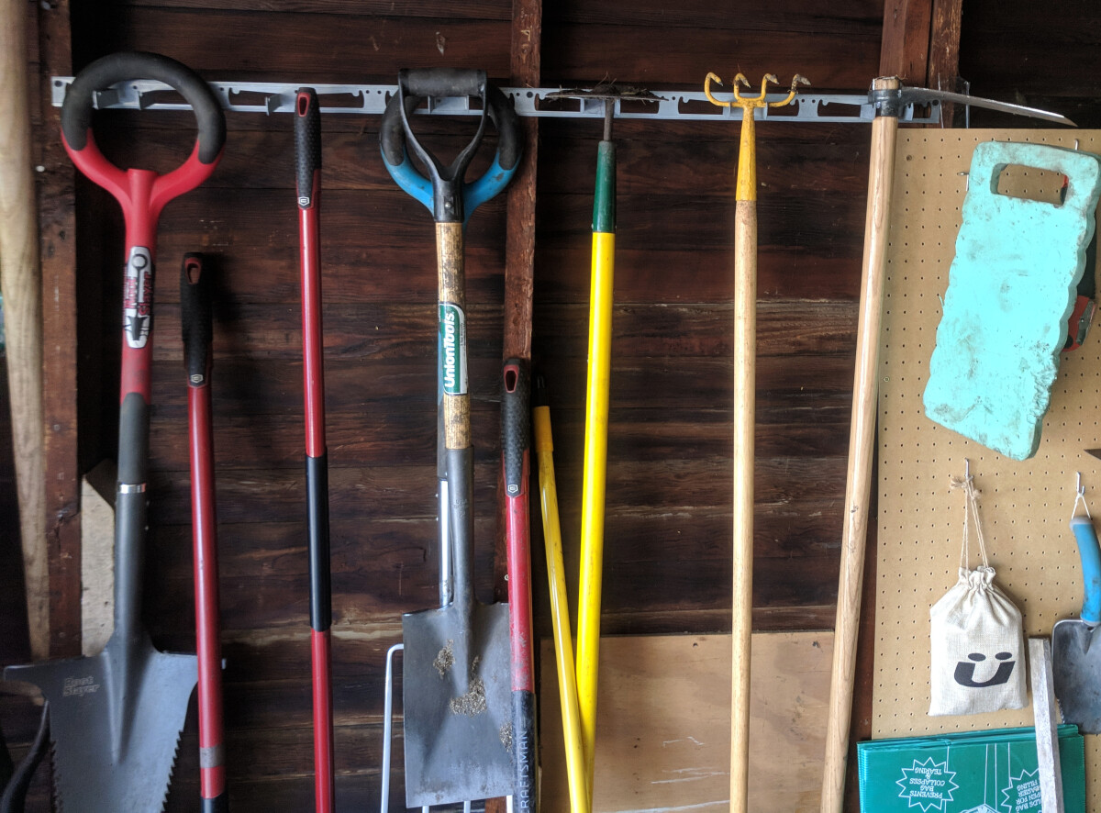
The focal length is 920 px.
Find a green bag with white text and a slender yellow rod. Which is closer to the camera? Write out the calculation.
Green bag with white text: at (967, 771), depth ≈ 141.1 cm
Slender yellow rod: at (594, 495), depth ≈ 127.5 cm
Compare the depths: 127.5 < 141.1
Closer to the camera: slender yellow rod
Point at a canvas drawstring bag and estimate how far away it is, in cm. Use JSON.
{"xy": [975, 635], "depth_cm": 137.3}
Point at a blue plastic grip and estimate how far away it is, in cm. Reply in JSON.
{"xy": [469, 190], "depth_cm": 121.6}
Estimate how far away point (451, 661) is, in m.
1.27
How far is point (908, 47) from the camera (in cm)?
131.1
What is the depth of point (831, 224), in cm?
139.0
